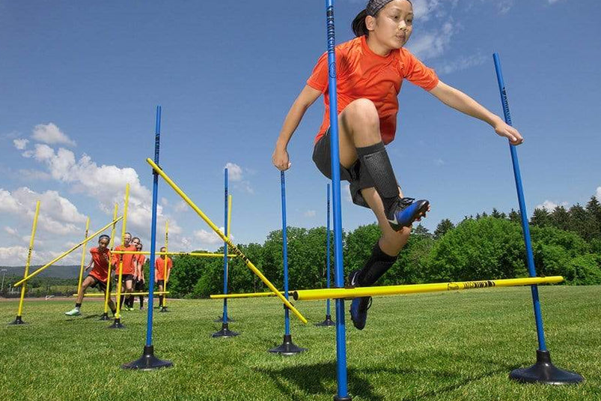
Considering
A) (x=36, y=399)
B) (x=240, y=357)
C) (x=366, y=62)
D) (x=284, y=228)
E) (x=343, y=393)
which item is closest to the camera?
(x=343, y=393)

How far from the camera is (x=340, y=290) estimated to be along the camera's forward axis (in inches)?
96.9

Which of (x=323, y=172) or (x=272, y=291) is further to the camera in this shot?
(x=272, y=291)

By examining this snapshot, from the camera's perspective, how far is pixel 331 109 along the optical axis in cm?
283

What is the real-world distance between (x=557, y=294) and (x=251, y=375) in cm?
2093

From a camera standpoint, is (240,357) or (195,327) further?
(195,327)

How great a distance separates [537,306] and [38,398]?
4.71 metres

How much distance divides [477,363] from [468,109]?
2819mm

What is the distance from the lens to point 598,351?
5.55 m

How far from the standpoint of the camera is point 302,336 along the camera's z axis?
8079 mm

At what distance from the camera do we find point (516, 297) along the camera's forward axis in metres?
18.9

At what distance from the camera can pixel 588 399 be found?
3.48 m

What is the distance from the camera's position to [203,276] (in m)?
64.5

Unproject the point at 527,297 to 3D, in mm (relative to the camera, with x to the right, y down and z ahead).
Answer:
(9356, 3979, 18751)

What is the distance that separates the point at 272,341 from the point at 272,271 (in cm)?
5855

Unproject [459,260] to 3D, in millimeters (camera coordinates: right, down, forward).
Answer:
(21288, 7886, 60652)

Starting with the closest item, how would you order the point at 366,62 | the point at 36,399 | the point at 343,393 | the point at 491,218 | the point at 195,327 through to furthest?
1. the point at 343,393
2. the point at 366,62
3. the point at 36,399
4. the point at 195,327
5. the point at 491,218

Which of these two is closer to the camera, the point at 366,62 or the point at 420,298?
the point at 366,62

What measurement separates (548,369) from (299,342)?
4.04 metres

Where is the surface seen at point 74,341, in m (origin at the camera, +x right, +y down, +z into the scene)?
(-3.96, 2.45, 8.22)

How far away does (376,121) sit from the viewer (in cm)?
301

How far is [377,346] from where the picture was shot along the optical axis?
6.40 m

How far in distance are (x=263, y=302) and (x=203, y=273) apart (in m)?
45.4
